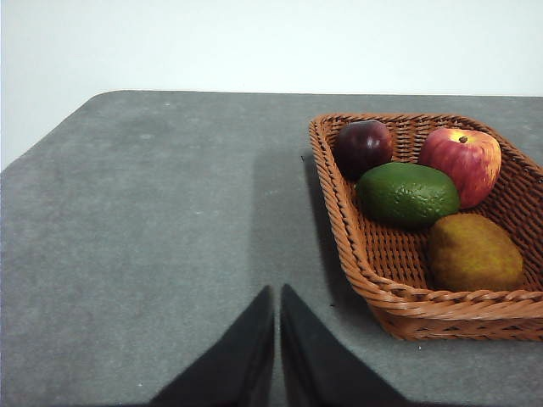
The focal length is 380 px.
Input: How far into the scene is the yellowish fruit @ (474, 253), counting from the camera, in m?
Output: 0.259 m
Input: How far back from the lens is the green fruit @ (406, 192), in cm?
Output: 31.7 cm
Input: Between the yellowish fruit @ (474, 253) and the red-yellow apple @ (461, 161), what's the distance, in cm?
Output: 10.9 cm
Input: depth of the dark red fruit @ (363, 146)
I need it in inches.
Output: 15.1 in
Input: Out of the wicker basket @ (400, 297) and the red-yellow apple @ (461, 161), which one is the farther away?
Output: The red-yellow apple
